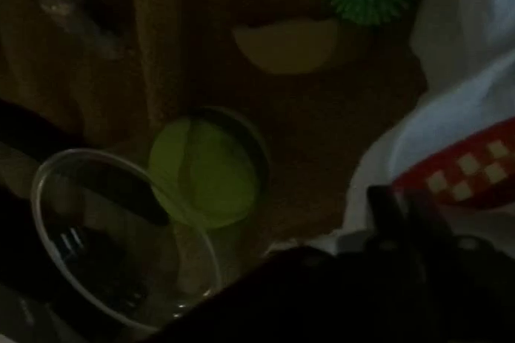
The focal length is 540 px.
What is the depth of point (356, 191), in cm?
17.9
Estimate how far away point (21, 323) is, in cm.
39.3
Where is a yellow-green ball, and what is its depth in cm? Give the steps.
Position in the image: (199, 161)
Edge pixels: (167, 125), (235, 222)
Apparent size = sqrt((235 - 167)**2 + (222 - 125)**2) = 118 px
True size ~ 6.0 cm
Depth = focal length * true size / apparent size = 540 * 6.0 / 118 = 27.5 cm
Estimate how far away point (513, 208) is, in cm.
18.6
